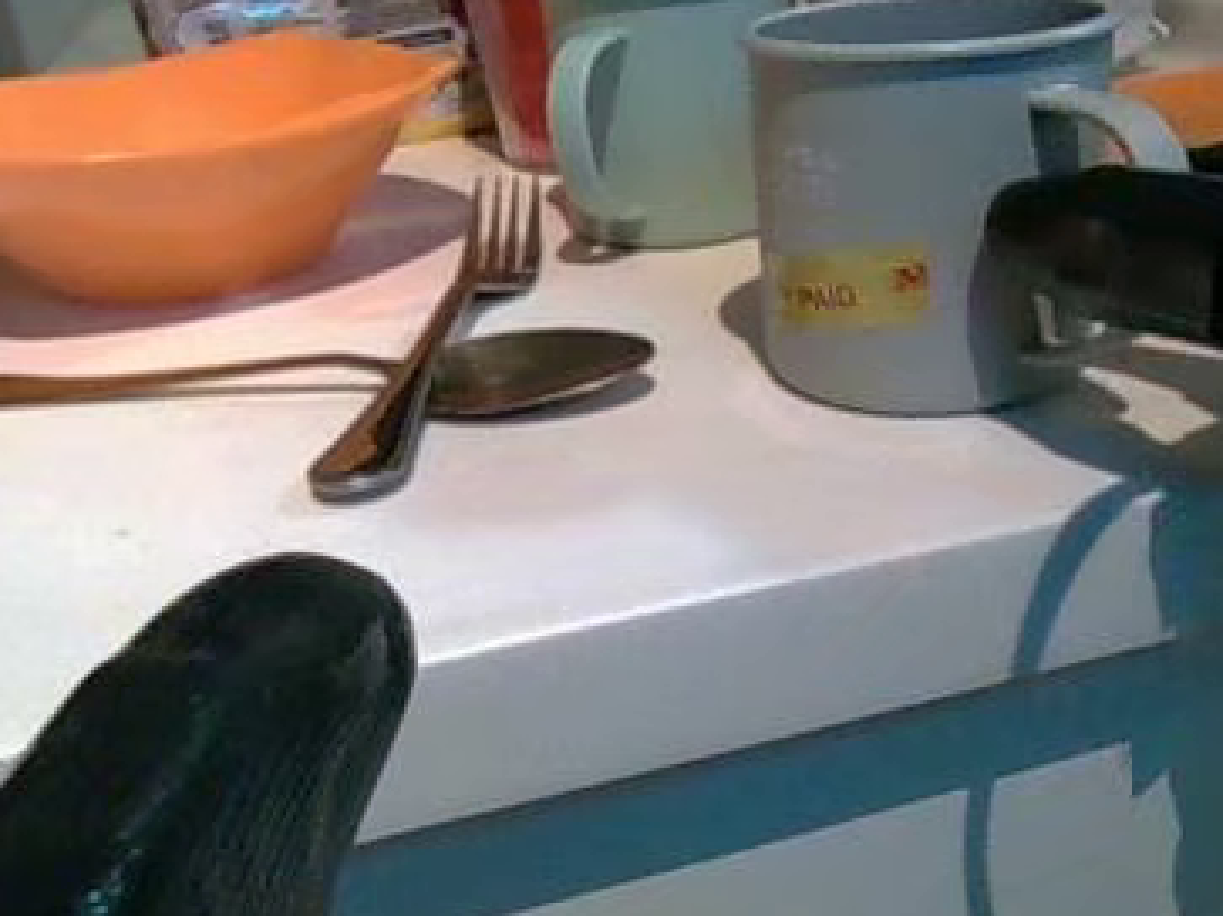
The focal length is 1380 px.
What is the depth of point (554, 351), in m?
0.343
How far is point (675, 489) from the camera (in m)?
0.289
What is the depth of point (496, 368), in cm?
34.0
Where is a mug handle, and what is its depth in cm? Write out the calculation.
Position in the image: (577, 62)
Opposite edges: (586, 32), (593, 220)
Size in the image = sqrt((593 - 586)^2 + (220 - 32)^2) = 188 px
Physical size ≈ 5.6 cm
Depth = focal length * physical size / size in the image = 1380 * 5.6 / 188 = 41.1 cm
